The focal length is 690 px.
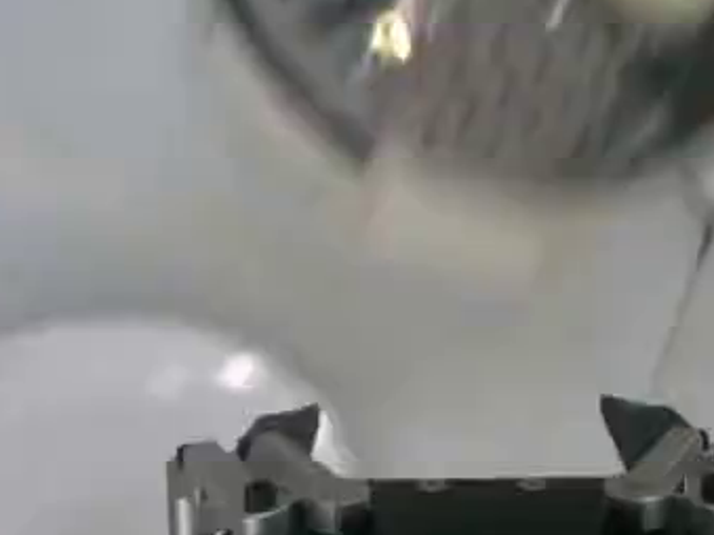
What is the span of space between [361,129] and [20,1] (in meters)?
0.24

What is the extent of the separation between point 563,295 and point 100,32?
1.191 ft

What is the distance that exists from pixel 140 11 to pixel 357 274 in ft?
0.69

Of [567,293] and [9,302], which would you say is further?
[567,293]

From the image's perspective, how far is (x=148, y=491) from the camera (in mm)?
434

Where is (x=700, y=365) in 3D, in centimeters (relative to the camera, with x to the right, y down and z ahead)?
(27.1, 7.7, 51.7)

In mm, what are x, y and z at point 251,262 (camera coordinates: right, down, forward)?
(-66, -4, 452)

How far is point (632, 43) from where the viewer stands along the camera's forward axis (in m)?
0.36

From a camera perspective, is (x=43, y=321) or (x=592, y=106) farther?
(x=43, y=321)

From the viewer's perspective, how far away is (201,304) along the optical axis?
444mm

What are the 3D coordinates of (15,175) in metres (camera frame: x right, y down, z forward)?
(-0.194, -0.053, 0.413)

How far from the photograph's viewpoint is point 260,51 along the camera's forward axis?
29.3 cm

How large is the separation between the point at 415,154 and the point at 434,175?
0.037ft

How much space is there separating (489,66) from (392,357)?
22.1cm

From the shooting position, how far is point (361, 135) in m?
0.30

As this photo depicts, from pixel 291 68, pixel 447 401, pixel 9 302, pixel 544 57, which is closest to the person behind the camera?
pixel 291 68

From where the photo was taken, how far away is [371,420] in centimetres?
47.8

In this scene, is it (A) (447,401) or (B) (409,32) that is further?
(A) (447,401)

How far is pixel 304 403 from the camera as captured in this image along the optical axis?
0.43 meters

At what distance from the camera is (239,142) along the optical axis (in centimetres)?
44.6

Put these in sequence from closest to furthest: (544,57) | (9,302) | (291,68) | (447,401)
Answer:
(291,68), (544,57), (9,302), (447,401)

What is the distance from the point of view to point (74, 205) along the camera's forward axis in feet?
1.39

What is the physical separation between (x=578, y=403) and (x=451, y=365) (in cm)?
11.5
